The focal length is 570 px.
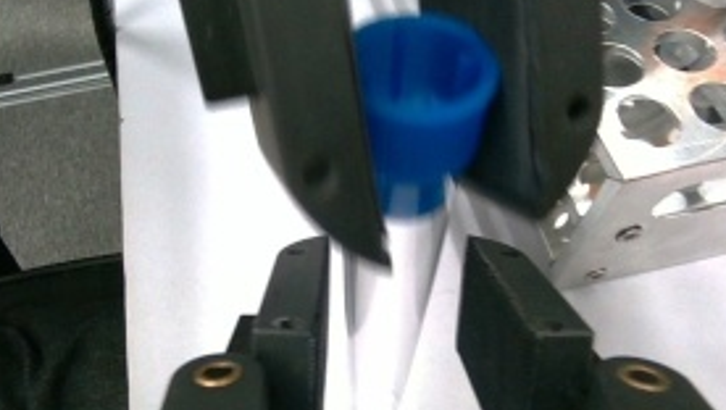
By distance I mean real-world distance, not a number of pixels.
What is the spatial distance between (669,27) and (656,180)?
0.06 m

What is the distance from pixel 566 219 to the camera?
20.7cm

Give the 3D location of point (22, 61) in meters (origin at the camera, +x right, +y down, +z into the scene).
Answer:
(-0.739, -0.311, 1.223)

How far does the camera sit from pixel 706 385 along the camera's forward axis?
202 mm

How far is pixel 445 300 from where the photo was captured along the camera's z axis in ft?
0.73

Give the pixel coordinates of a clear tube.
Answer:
[387, 306]

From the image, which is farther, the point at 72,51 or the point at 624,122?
the point at 72,51

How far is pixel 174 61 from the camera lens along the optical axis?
0.967 feet

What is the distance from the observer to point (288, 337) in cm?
7.2

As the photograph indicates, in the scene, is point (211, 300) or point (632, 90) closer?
point (632, 90)

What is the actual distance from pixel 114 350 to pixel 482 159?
30.8 centimetres

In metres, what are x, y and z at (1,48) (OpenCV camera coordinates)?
(-0.801, -0.347, 1.247)

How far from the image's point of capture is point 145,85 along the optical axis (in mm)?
287

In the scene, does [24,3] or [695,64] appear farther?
[24,3]

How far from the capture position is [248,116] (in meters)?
0.27

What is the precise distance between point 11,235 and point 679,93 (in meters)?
1.09

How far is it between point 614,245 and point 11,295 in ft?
1.35

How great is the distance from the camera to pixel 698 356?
20.7cm
